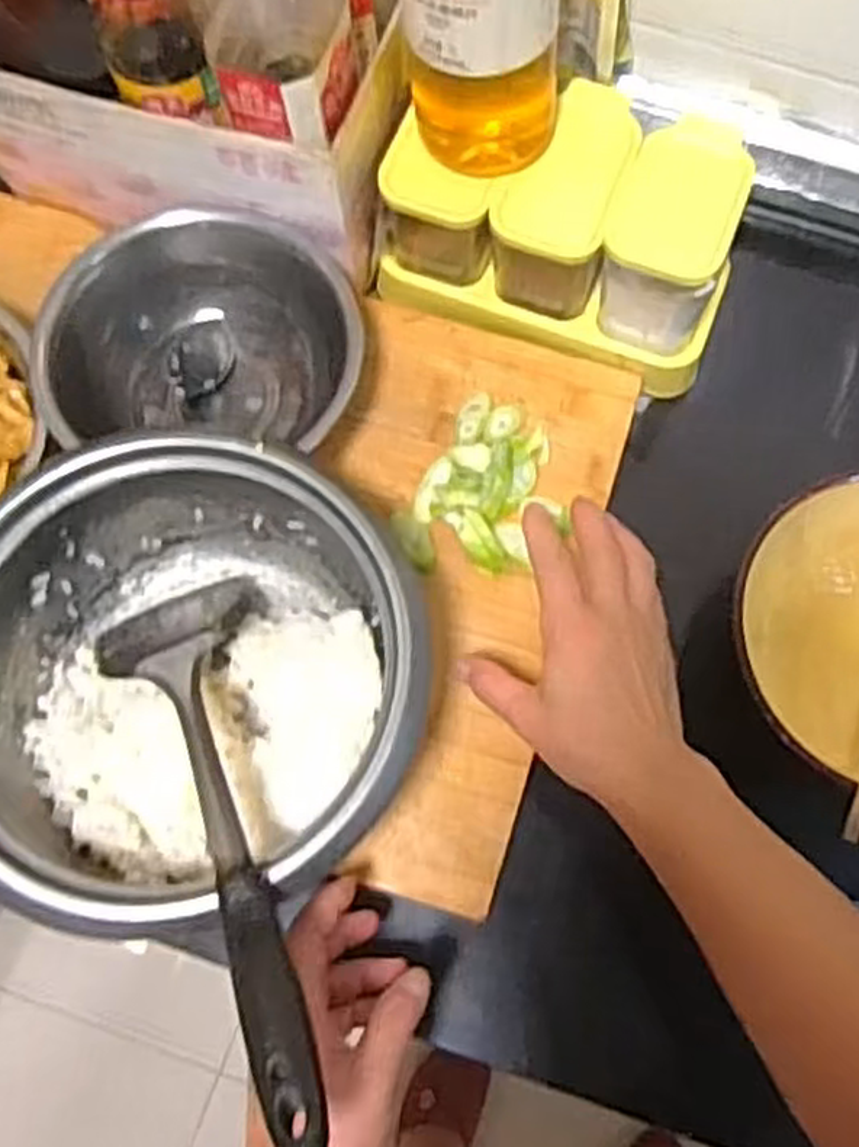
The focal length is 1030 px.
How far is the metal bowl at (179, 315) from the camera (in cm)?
60.9
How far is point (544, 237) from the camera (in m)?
0.590
